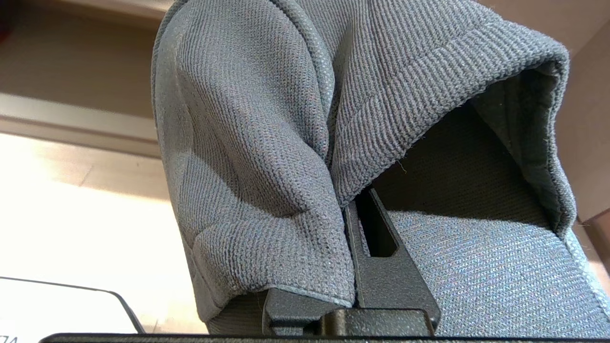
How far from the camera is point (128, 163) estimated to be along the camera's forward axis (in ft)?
2.68

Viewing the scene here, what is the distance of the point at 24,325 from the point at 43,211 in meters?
0.43

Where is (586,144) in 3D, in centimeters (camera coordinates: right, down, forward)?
(91.1, -8.9, 98.3)

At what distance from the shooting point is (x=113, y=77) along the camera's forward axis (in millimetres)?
886

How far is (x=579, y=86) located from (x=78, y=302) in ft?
4.79

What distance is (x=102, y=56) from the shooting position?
0.93 metres

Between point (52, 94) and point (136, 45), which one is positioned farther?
point (136, 45)

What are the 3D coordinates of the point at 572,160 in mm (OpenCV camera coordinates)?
(898, -36, 1020)

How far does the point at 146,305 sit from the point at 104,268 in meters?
0.13

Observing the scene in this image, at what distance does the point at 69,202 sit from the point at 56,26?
62.9cm

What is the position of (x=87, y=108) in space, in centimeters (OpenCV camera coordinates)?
(-57.9, -16.8, 80.6)

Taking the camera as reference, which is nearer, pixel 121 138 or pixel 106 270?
pixel 106 270

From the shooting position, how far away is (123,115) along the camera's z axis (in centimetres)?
81.5

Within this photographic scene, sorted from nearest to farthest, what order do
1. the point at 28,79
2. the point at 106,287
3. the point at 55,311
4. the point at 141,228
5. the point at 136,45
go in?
1. the point at 55,311
2. the point at 106,287
3. the point at 141,228
4. the point at 28,79
5. the point at 136,45

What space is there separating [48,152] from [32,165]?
0.160 feet

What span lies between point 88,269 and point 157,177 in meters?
0.26

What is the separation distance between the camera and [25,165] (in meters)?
0.76

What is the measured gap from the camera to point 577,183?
98.9cm

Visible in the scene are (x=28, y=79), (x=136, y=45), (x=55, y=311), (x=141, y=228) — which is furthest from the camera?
(x=136, y=45)

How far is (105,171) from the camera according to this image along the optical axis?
31.15 inches

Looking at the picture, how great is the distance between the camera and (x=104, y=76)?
0.88 metres

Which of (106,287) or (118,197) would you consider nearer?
(106,287)

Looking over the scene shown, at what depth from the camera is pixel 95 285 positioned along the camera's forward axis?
0.62 meters
